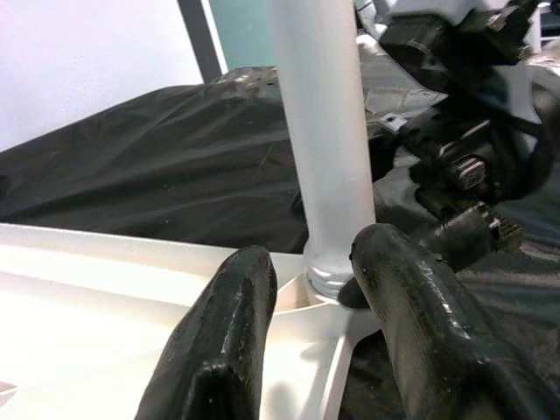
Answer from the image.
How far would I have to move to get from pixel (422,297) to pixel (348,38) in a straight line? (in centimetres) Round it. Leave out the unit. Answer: 10
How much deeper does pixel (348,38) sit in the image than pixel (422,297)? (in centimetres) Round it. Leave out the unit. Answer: 7
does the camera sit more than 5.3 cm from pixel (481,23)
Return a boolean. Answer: true
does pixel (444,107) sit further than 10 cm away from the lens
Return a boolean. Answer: true
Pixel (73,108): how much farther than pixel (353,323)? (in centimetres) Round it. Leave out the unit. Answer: 38
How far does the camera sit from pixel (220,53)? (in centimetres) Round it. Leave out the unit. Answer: 81
